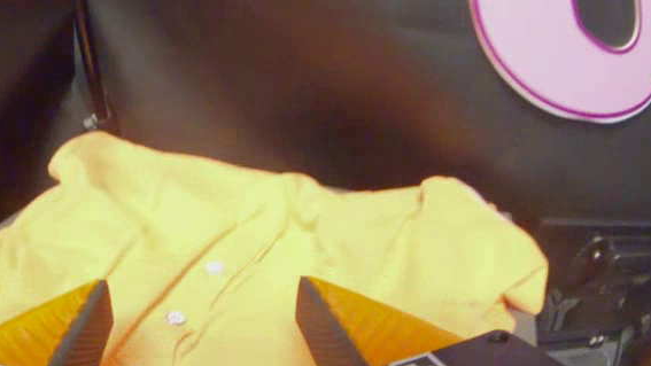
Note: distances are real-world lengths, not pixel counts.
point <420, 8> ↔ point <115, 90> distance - 0.388 m
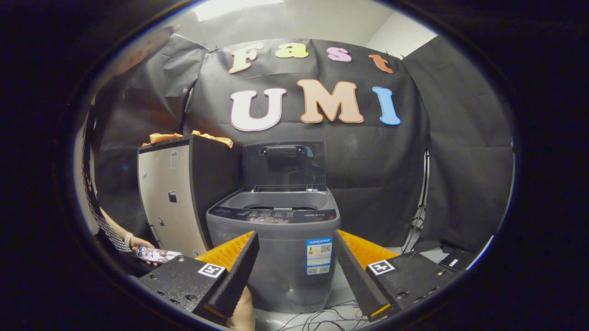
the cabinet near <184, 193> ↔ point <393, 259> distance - 0.456 m
